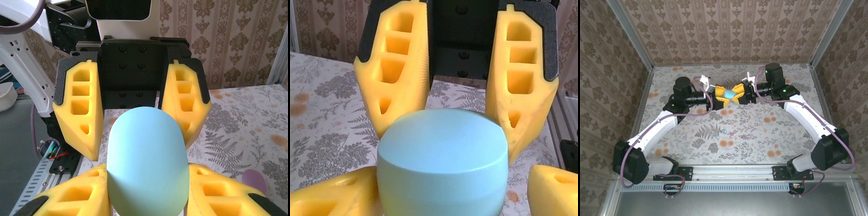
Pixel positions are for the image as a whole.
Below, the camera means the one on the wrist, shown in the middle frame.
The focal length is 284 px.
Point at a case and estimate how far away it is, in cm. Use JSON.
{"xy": [442, 185], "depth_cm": 6.8}
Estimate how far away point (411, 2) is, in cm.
12.6
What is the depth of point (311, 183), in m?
0.432
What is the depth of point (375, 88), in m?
0.108
